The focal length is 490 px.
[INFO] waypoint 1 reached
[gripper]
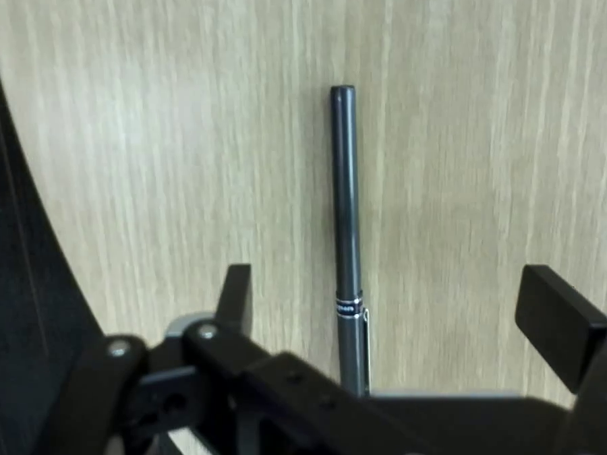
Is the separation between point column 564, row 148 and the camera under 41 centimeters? yes
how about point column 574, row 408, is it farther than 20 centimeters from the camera no
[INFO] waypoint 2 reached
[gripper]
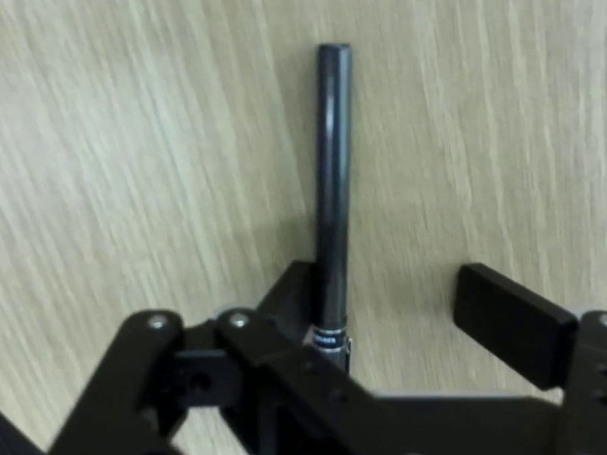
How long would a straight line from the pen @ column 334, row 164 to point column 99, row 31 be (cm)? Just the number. 7.2
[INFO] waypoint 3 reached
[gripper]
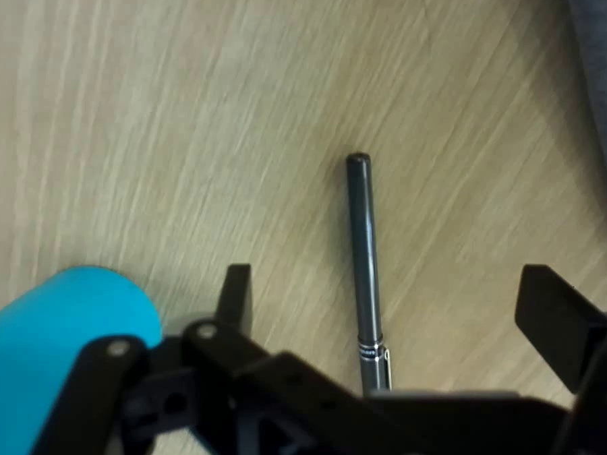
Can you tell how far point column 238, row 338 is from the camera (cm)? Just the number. 11.3
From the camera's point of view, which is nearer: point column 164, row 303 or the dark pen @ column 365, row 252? dark pen @ column 365, row 252
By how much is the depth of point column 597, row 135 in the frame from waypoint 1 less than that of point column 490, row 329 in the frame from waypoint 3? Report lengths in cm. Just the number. 3.1
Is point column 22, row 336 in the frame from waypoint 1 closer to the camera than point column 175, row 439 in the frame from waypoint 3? no
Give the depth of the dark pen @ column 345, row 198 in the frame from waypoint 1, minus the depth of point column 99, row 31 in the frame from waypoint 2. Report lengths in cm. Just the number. 6.0
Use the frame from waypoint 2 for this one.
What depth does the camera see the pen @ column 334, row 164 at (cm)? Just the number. 13.9
